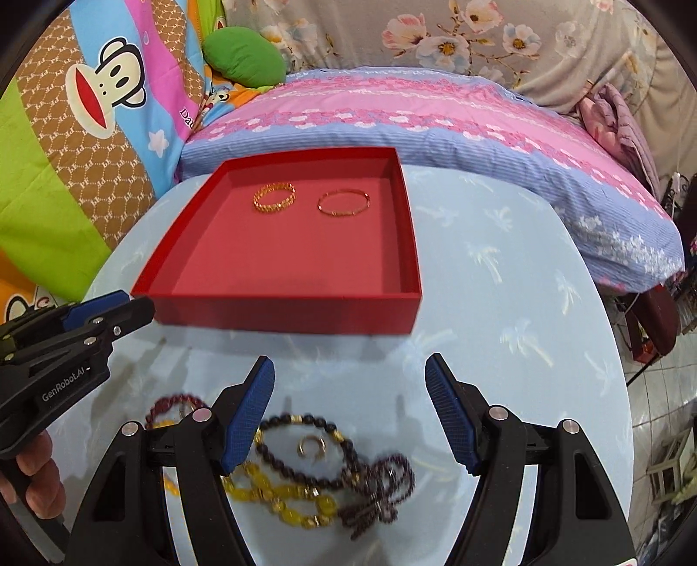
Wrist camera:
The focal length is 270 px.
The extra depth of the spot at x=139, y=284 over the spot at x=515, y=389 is 2.5 centimetres.
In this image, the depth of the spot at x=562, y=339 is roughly 18.3 centimetres.
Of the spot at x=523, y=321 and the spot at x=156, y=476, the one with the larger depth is the spot at x=523, y=321.
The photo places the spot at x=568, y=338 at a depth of 18.3 centimetres.
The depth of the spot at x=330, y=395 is 17.7 centimetres.
